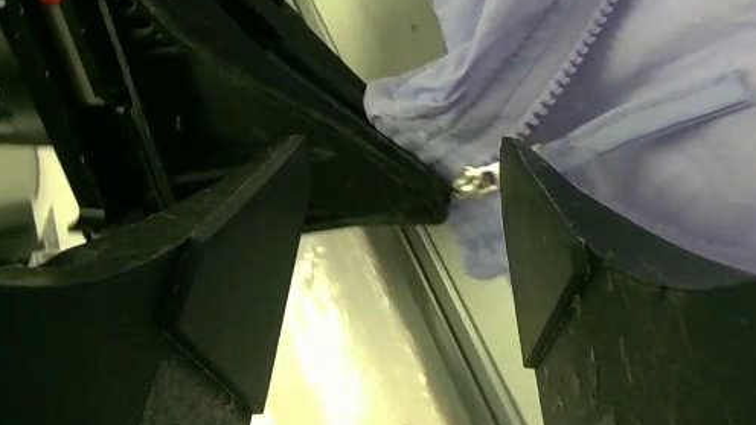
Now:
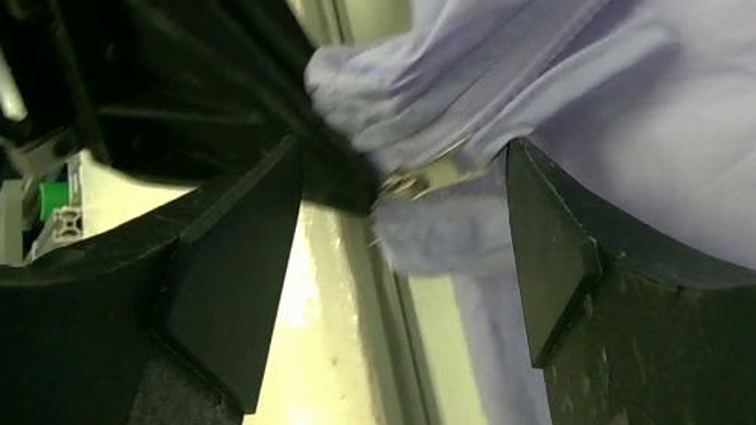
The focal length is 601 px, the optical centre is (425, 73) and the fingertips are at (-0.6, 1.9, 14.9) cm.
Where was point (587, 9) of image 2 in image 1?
[606, 2]
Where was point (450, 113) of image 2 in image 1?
[503, 115]
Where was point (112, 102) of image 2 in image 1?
[185, 171]
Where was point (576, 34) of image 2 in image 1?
[602, 25]
